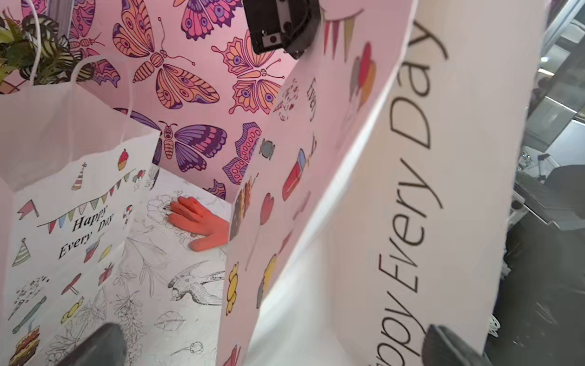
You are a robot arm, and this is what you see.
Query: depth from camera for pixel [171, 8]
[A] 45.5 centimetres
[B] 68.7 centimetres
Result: B
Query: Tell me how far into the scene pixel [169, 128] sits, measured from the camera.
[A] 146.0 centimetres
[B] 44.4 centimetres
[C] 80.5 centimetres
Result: C
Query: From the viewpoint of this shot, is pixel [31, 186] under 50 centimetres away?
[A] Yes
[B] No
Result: A
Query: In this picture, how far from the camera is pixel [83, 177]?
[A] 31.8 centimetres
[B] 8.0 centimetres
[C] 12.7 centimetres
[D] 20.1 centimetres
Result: A
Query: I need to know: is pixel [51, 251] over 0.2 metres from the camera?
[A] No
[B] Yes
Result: B
